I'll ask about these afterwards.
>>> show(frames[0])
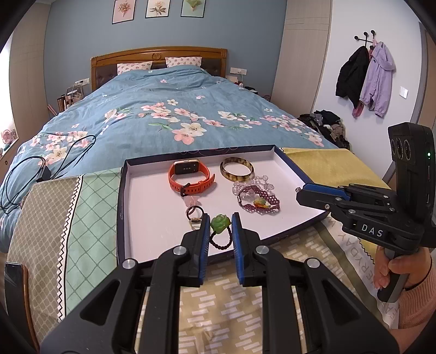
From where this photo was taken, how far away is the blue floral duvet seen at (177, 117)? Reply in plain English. Somewhere near 620 millimetres.
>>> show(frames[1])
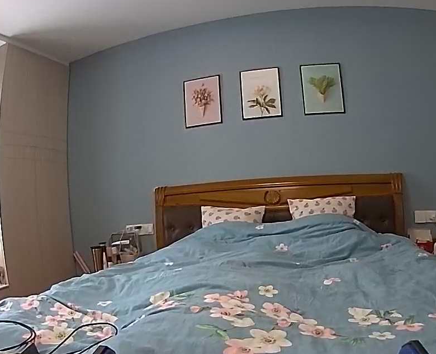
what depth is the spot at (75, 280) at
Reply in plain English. I'd estimate 1345 millimetres.
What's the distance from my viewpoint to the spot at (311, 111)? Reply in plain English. About 2396 millimetres from the camera.
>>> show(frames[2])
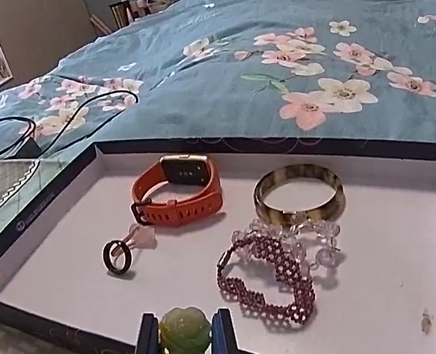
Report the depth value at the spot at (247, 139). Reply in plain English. It's 316 millimetres away.
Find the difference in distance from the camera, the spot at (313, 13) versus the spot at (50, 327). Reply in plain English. My estimate is 714 millimetres.
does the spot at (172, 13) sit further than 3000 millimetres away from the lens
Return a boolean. False
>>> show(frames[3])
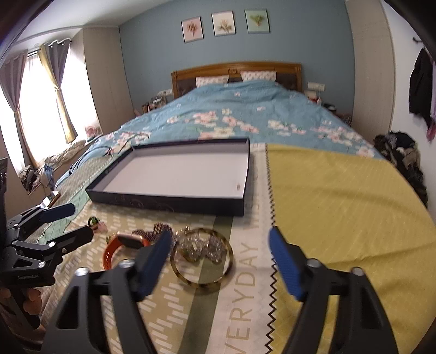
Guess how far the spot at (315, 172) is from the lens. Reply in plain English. I'd say 261 millimetres.
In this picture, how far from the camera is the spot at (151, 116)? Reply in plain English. Looks like 1231 millimetres.
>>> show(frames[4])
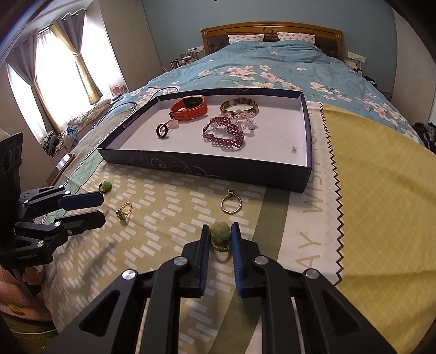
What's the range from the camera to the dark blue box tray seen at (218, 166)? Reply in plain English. 150 millimetres from the camera.
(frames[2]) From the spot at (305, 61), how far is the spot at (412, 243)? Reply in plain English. Close to 489 millimetres.
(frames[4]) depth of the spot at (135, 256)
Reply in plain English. It's about 128 millimetres away.
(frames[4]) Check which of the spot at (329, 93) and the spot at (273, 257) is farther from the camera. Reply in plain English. The spot at (329, 93), by depth.
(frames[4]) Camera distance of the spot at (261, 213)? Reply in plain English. Close to 134 millimetres.
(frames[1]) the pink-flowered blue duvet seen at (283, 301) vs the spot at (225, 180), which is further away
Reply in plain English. Probably the spot at (225, 180).
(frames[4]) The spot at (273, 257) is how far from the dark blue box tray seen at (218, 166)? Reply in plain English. Somewhere around 90 millimetres.
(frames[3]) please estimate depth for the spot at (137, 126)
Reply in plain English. I'd estimate 1104 millimetres.
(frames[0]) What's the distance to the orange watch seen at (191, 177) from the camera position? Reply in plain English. Roughly 277 millimetres from the viewpoint.
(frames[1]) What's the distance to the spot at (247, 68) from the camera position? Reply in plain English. Roughly 2559 millimetres.
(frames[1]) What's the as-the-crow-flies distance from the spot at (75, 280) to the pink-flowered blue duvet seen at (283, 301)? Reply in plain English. Close to 923 millimetres.
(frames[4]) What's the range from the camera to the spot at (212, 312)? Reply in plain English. Looks like 92 millimetres.
